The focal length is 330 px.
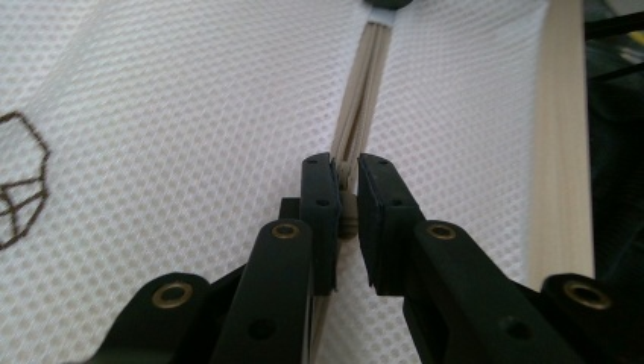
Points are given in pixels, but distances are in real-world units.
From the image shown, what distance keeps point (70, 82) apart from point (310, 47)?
9.4 centimetres

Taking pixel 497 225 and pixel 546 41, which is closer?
pixel 497 225

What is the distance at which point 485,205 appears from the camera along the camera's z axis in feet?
0.45

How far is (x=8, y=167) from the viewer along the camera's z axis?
4.22 inches

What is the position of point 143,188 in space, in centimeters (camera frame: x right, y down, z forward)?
(-6.2, 0.2, 11.4)

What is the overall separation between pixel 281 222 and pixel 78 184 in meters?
0.08

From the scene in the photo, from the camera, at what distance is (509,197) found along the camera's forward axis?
0.455ft

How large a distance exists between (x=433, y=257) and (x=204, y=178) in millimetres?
86

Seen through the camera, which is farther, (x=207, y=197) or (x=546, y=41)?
(x=546, y=41)

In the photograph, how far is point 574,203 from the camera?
0.14 metres

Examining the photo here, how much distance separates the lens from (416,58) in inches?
6.04

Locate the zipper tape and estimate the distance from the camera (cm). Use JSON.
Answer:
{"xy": [365, 91], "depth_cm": 14.2}

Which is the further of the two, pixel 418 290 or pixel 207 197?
pixel 207 197

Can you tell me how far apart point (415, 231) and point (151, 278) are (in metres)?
0.09

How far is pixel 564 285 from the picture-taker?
0.06 m

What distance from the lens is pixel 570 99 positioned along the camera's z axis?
16.1cm

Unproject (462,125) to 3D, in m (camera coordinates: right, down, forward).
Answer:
(0.062, -0.025, 0.146)

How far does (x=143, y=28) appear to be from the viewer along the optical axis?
5.28 inches
